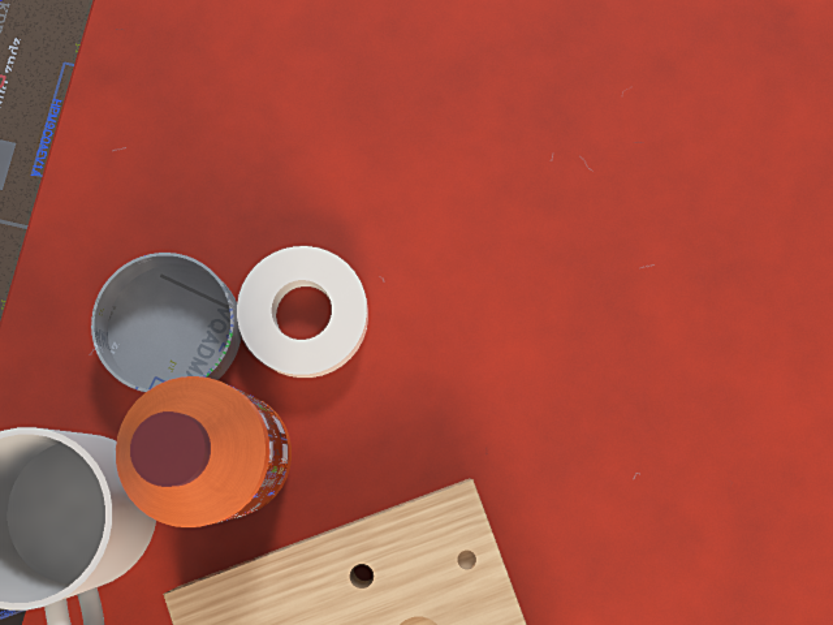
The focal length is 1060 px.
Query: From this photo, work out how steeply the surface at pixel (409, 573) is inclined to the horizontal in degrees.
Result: 0
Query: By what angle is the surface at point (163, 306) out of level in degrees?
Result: 0
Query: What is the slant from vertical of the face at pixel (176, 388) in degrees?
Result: 35
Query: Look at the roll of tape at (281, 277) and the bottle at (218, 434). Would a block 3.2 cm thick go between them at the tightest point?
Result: No.
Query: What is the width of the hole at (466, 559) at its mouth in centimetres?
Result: 0.9
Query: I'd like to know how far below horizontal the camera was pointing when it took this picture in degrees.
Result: 81
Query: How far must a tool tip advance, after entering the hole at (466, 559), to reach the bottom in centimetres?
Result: 0.6
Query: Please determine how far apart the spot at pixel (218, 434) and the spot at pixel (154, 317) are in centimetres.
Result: 14.9
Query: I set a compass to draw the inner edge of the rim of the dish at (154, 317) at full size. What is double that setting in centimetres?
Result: 7.1
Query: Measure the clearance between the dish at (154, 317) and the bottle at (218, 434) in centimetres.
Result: 0.5
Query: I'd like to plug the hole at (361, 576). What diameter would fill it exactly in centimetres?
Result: 1.2
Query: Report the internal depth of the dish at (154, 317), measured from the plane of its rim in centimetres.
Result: 2.4
